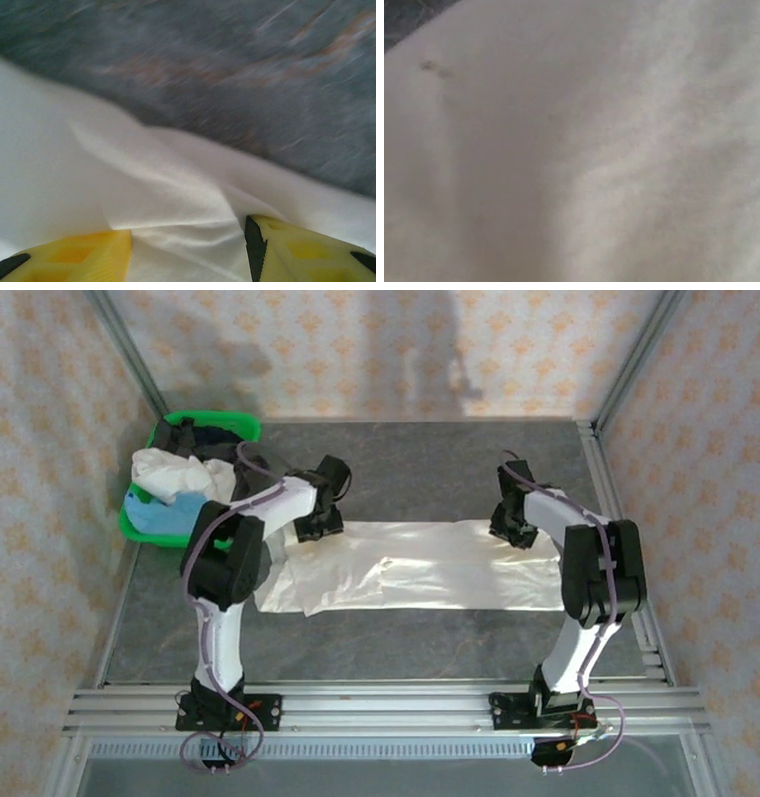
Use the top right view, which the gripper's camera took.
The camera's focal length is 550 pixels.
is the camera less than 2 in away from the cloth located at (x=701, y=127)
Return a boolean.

False

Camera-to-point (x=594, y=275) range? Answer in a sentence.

It's about 4.3 in away.

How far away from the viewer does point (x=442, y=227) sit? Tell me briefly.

Roughly 4.2 in from the viewpoint.

